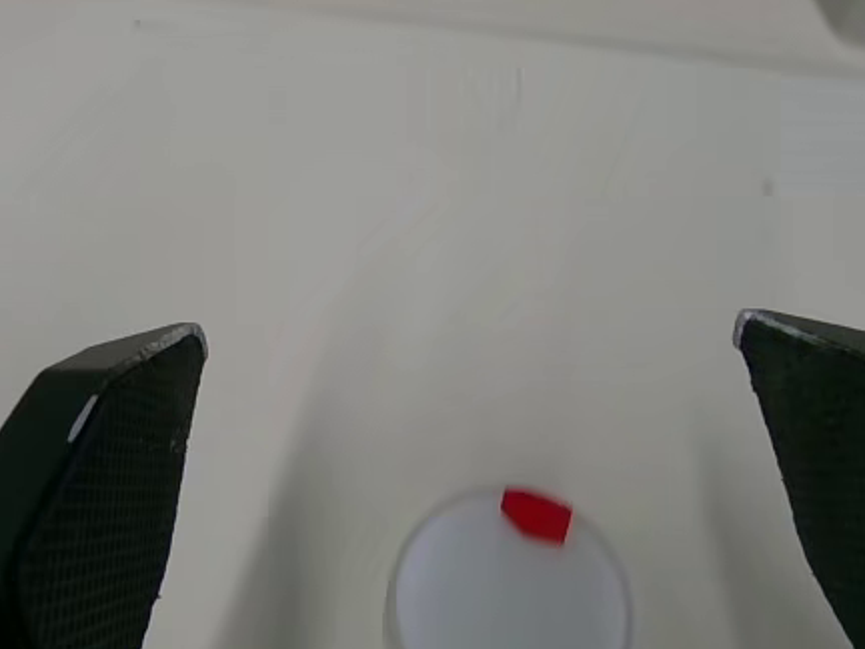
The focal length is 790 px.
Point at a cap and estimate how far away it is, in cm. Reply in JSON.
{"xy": [509, 615], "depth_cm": 11.8}
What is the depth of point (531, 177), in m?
0.21
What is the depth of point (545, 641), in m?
0.12
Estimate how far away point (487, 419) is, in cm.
15.4
